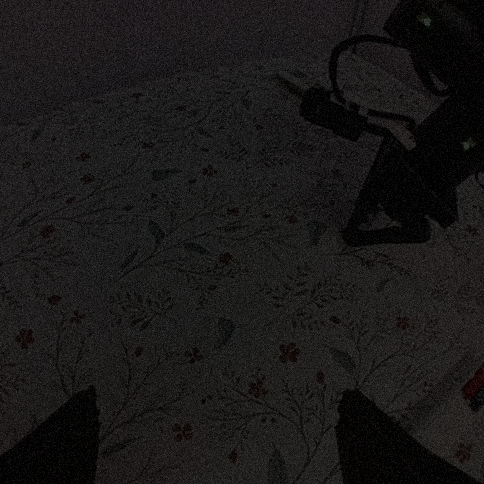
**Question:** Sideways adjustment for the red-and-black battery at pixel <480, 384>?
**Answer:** 202 mm to the right, more or less.

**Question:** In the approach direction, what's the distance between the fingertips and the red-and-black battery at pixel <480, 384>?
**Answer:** Roughly 66 mm ahead of the tips.

